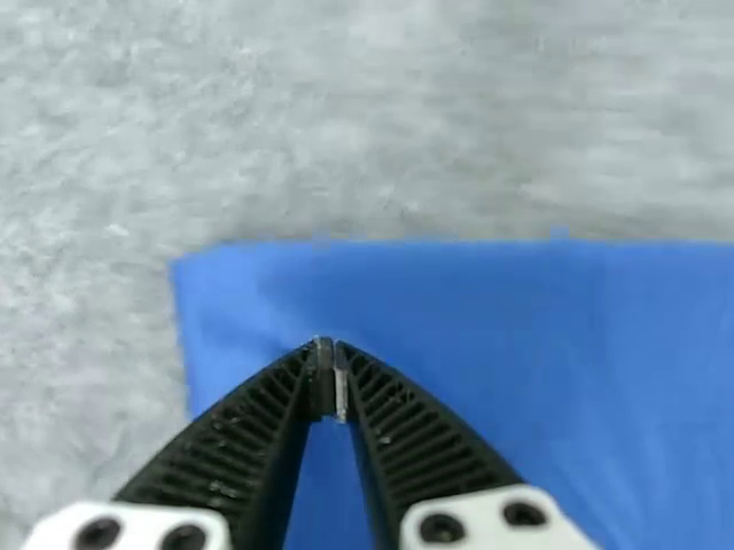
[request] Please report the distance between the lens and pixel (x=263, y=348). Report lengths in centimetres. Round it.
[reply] 14 centimetres
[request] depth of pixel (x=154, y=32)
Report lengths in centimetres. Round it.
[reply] 14 centimetres
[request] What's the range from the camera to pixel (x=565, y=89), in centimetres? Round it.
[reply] 17 centimetres
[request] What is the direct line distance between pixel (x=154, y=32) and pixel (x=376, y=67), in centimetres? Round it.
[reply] 6 centimetres
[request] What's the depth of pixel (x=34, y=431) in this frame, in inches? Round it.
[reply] 6 inches
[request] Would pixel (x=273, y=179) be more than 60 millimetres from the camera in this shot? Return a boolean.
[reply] true
